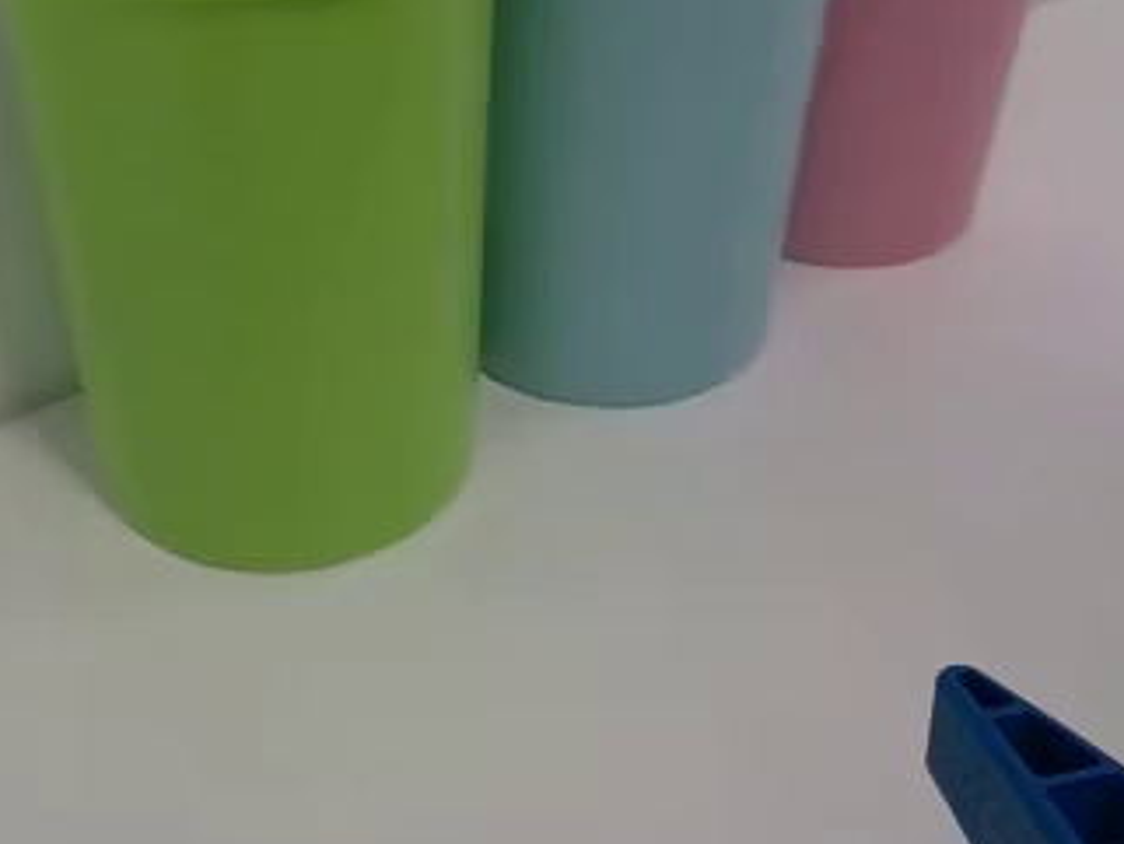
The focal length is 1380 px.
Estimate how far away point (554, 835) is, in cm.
40.8
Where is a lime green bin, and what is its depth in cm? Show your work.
Pixel: (274, 222)
Edges: (47, 199), (481, 199)
Span in pixels = 481 - 47 = 434 px
Physical span ~ 14.3 cm
Depth = focal length * physical span / span in pixels = 1380 * 14.3 / 434 = 45.5 cm
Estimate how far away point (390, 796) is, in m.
0.42
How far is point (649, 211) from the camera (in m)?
0.52
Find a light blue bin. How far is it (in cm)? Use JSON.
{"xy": [635, 99], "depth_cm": 49.5}
